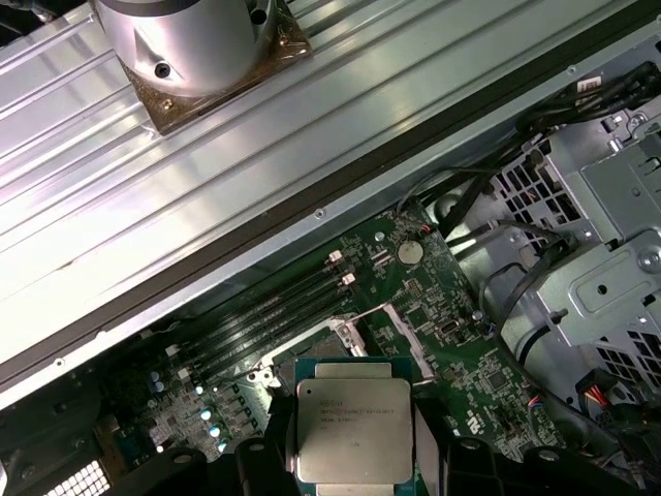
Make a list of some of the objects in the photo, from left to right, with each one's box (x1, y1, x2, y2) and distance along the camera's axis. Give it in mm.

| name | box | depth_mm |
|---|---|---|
| ribbed aluminum plate | [0, 0, 633, 364] | 369 |
| silver metal cylinder | [95, 0, 276, 97] | 312 |
| green motherboard | [105, 208, 561, 466] | 312 |
| black cable | [396, 166, 498, 216] | 345 |
| black cable | [446, 219, 562, 248] | 289 |
| black cable | [478, 262, 527, 315] | 340 |
| black cable | [518, 326, 550, 366] | 330 |
| black cable | [578, 394, 590, 416] | 301 |

